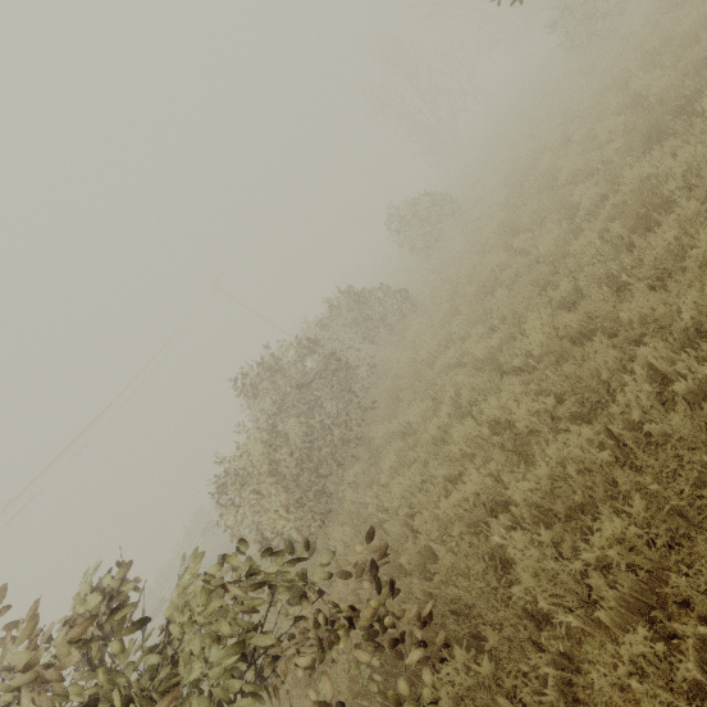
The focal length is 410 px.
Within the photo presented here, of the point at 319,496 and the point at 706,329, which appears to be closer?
the point at 706,329

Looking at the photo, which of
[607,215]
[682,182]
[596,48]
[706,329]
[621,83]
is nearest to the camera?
[706,329]

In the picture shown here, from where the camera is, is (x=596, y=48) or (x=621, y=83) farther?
(x=596, y=48)

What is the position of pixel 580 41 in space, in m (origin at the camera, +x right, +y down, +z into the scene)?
(8.16, -11.22, 14.40)

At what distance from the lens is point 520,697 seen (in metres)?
3.07

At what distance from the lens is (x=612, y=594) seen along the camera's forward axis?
9.41 ft

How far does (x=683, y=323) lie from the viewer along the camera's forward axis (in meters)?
3.54

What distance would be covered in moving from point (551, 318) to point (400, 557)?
417 centimetres

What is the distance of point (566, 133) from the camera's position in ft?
35.6

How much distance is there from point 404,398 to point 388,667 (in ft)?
17.0

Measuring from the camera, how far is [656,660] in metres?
2.56

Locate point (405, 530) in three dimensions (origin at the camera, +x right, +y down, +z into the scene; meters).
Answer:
(0.76, 2.59, 6.04)

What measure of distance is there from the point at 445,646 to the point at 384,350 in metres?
9.38

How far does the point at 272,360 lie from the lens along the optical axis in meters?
11.6

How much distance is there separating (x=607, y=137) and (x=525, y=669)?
29.2ft

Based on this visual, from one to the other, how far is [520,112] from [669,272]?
63.3 feet

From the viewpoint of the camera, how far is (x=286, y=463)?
9.02 metres

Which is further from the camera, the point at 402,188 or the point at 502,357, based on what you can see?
the point at 402,188

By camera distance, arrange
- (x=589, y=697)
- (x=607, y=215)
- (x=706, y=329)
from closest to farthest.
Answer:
(x=589, y=697), (x=706, y=329), (x=607, y=215)

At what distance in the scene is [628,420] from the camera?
3791 millimetres

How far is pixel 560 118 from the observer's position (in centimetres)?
1159

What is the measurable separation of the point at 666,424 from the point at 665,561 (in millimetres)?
1077
